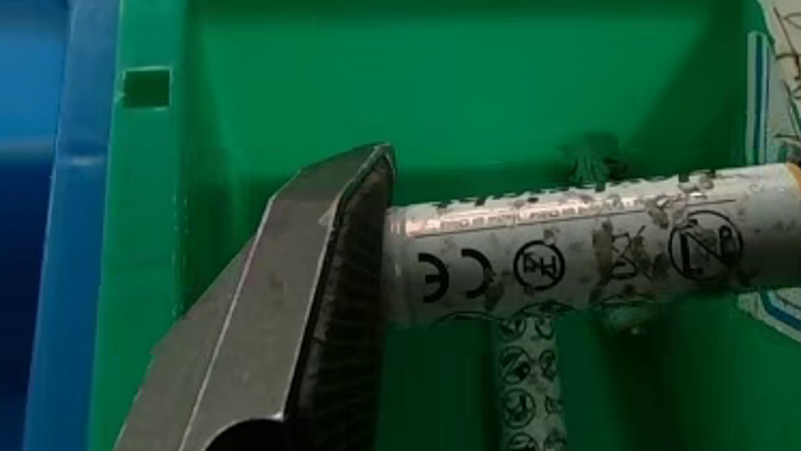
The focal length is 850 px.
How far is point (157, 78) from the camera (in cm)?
13.3
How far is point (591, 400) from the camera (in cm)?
19.3
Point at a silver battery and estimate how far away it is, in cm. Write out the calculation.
Location: (709, 230)
Edges: (592, 189), (605, 306)
Apparent size = √((605 − 592)² + (306 − 189)²) = 118 px
Physical size ≈ 1.3 cm
Depth = focal length × physical size / apparent size = 850 × 1.3 / 118 = 9.4 cm
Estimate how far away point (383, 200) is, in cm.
9.5
